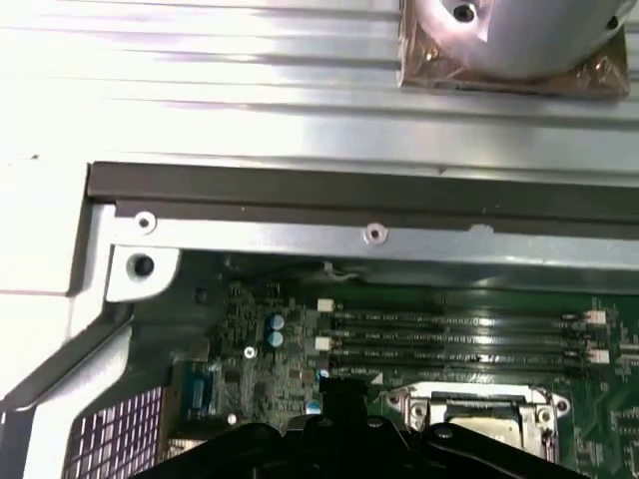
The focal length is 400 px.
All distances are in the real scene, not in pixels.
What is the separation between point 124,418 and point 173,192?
11.2 centimetres

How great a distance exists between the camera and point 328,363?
215 millimetres

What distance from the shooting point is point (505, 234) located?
0.086 meters

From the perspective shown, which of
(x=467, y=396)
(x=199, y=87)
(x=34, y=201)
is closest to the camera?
(x=34, y=201)

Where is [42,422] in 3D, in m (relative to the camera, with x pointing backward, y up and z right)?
(-0.091, -0.041, -0.064)

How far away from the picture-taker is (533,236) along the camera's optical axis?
86mm

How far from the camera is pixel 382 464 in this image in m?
0.099

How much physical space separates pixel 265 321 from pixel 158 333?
0.372ft

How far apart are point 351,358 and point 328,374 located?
0.016 metres

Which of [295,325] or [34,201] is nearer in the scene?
[34,201]

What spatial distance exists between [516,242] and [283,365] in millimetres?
169

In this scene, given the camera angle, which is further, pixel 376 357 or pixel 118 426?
pixel 376 357

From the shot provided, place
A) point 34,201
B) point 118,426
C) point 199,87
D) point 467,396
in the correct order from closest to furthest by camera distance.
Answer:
point 34,201, point 118,426, point 467,396, point 199,87

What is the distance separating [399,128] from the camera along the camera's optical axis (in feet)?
0.895

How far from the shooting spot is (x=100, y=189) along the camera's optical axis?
0.281 feet

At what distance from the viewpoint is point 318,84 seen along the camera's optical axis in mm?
278

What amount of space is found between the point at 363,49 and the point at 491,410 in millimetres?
253

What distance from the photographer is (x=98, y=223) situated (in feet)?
0.282

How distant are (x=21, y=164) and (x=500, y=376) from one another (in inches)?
9.33

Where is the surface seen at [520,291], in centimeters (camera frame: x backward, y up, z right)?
(-23.2, -2.8, 12.0)

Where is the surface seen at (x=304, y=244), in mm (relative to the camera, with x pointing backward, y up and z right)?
(-86, 0, -3)

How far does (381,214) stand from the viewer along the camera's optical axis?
87mm
